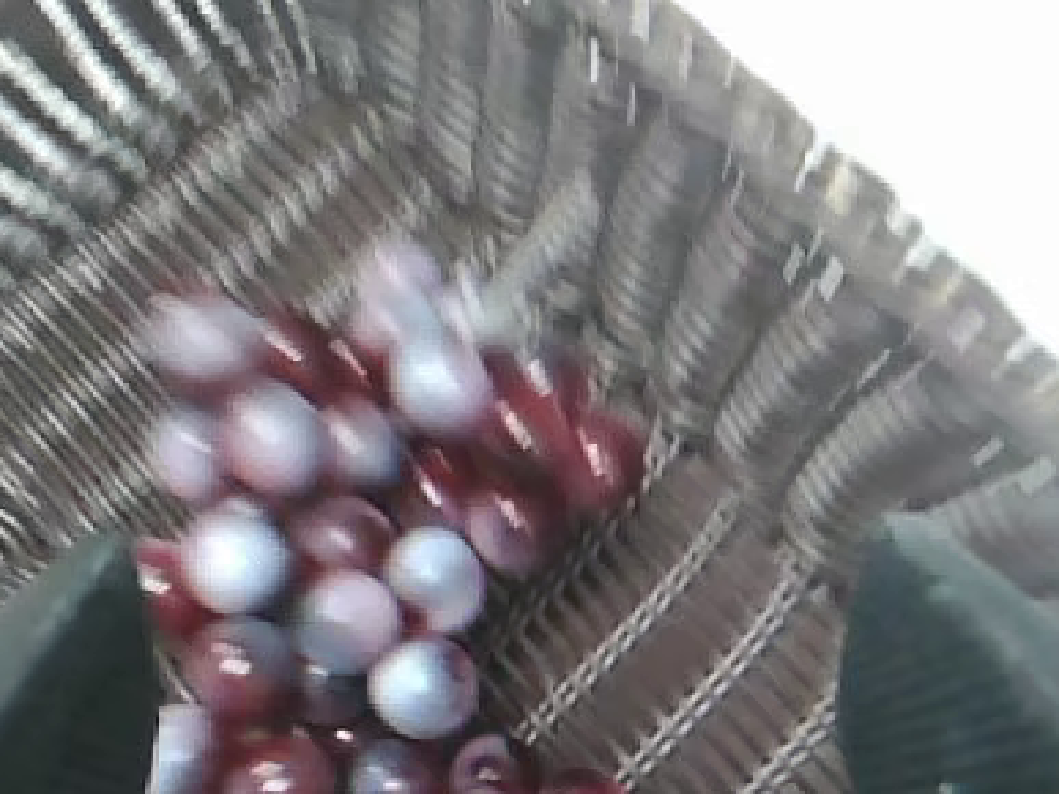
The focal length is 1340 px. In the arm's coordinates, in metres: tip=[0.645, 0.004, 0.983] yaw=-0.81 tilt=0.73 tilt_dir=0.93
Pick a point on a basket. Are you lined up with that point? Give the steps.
Basket: pixel (537, 108)
Where the gripper would land, going straight down: (604, 711)
Error right in the picture ~ -0.008 m
Error up in the picture ~ 0.117 m
Picture right, in the arm's axes = (cos(yaw), sin(yaw)) = (cos(-0.81), sin(-0.81)) = (0.689, -0.724)
Picture up, in the arm's axes = (-sin(yaw), cos(yaw)) = (0.724, 0.689)
Move = error right * picture right + error up * picture up = -0.008 * (0.689, -0.724) + 0.117 * (0.724, 0.689) = (0.079, 0.086) m
New position = tip + move = (0.645, 0.004) + (0.079, 0.086) = (0.724, 0.090) m
Distance to move = sqrt(0.079**2 + 0.086**2) = 0.117 m
Lined up (within 0.02 m)? 0.117 >= 0.02, so no
